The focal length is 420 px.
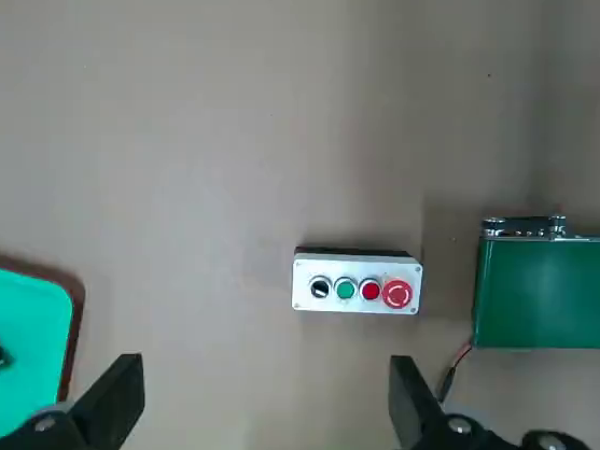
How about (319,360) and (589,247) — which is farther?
(319,360)

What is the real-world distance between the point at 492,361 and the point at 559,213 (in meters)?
0.243

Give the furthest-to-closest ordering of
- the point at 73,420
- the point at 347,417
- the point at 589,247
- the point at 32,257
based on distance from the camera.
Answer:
the point at 347,417 → the point at 32,257 → the point at 589,247 → the point at 73,420

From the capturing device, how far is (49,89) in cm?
56.9

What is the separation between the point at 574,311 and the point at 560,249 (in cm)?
9.0

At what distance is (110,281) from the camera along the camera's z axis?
2.045 ft

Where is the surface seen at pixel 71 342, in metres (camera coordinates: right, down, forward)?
(-0.357, 0.184, 0.640)

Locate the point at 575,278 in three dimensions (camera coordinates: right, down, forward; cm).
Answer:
(36.4, 7.0, 55.4)

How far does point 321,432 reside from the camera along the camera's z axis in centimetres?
67.2

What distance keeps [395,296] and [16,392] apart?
0.608 m

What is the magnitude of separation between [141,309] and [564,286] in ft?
1.968

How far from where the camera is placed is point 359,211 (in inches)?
23.73

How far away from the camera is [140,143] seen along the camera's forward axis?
58.4 cm

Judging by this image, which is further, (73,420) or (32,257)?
(32,257)

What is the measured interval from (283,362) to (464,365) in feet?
0.922

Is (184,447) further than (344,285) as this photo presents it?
Yes

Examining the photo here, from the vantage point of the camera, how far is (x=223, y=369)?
652 mm

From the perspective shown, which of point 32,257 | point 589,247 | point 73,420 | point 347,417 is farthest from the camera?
point 347,417

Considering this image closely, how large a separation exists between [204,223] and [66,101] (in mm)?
254

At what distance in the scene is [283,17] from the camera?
552mm

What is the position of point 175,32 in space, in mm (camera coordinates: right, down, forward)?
(-168, -258, 555)

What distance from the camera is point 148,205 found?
0.601 metres

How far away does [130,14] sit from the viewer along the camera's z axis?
0.551m
